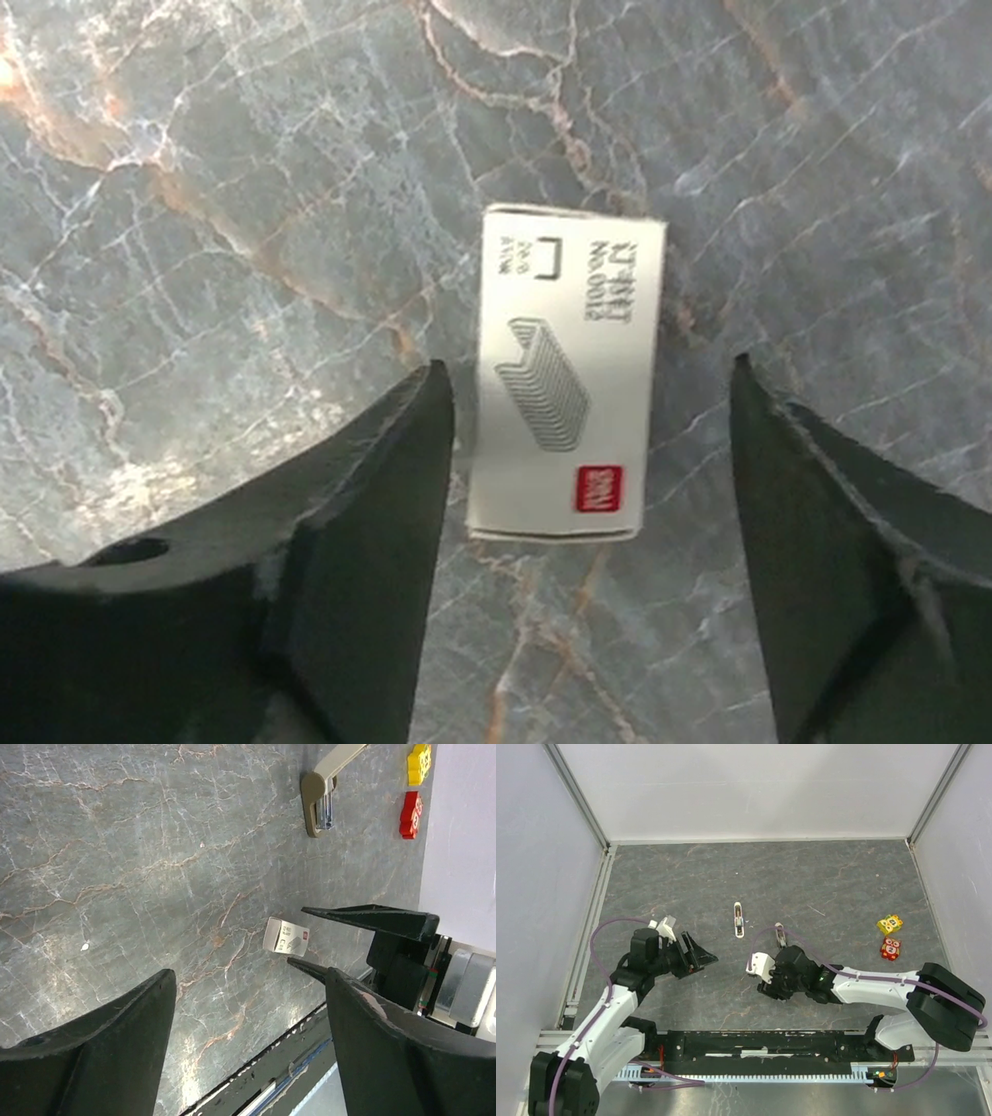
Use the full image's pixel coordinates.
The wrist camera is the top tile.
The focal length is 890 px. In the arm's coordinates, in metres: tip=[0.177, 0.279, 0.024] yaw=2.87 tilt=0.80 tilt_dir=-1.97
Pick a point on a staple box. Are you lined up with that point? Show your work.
Staple box: at (567, 346)
Going straight down, the gripper lands at: (588, 378)
Error right in the picture ≈ -0.004 m
Error up in the picture ≈ 0.005 m
Picture right, in the arm's axes = (cos(yaw), sin(yaw)) = (cos(2.87), sin(2.87)) = (-0.963, 0.268)
Picture up, in the arm's axes = (-sin(yaw), cos(yaw)) = (-0.268, -0.963)
Move = error right * picture right + error up * picture up = -0.004 * (-0.963, 0.268) + 0.005 * (-0.268, -0.963) = (0.003, -0.006) m
Goal = tip + move = (0.177, 0.279) + (0.003, -0.006) = (0.180, 0.273) m
Length of the move = sqrt(0.003^2 + (-0.006)^2) = 0.007 m
Lined up (within 0.02 m)? 0.007 < 0.02, so yes
